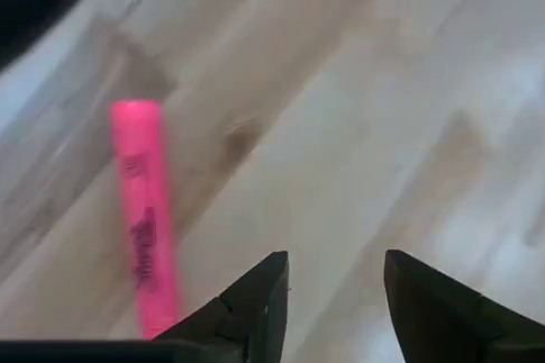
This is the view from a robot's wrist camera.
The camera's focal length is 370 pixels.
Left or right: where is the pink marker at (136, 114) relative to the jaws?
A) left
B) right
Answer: A
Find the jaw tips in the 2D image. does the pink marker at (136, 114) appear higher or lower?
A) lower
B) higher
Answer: B
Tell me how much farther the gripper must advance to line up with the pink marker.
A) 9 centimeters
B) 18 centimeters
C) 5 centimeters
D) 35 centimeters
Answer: C
